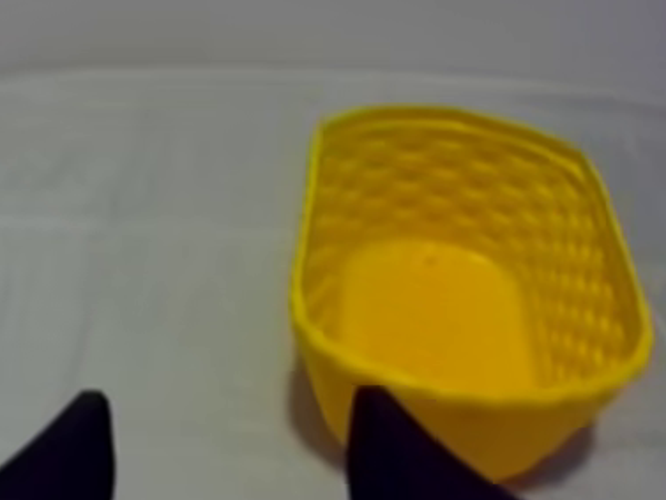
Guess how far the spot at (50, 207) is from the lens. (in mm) 475 mm
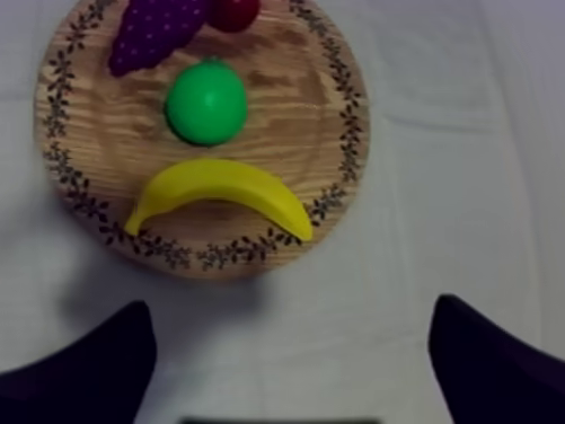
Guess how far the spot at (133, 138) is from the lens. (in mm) 338 mm
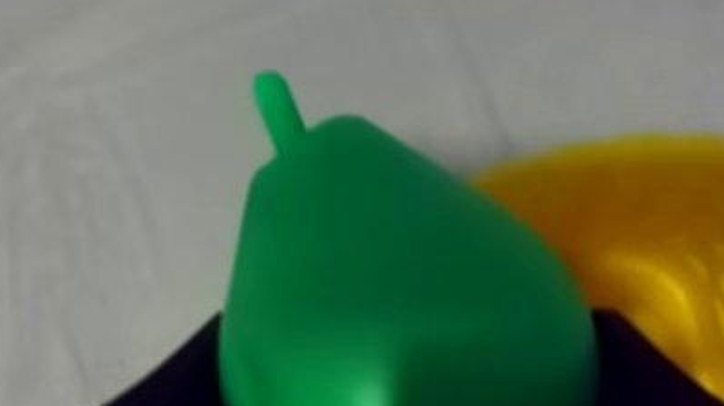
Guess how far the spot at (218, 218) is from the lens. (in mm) 328 mm
